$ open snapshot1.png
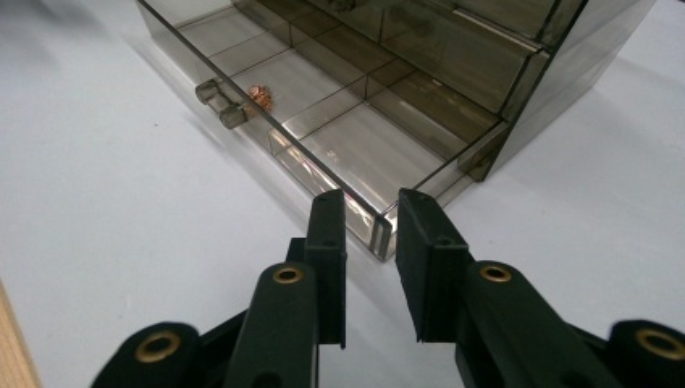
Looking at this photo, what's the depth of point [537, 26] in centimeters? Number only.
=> 12.0
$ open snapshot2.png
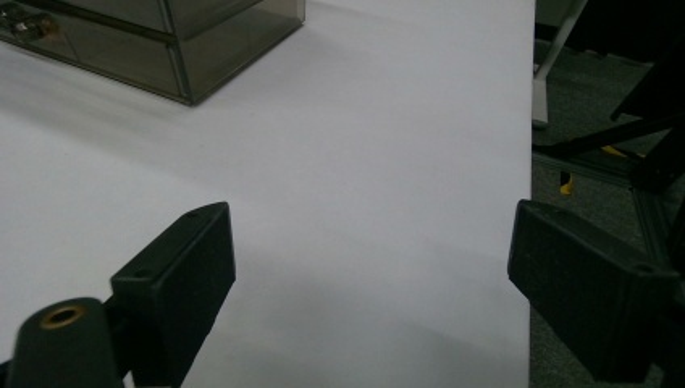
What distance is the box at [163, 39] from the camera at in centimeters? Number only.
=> 16.6
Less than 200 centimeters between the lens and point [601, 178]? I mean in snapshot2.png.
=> yep
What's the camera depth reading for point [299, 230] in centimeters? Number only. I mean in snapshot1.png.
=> 15.8
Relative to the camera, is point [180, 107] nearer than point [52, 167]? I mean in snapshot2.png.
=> nope
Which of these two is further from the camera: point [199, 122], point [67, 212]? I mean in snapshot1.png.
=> point [199, 122]
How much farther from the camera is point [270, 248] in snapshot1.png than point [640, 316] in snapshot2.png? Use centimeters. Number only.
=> 9.1
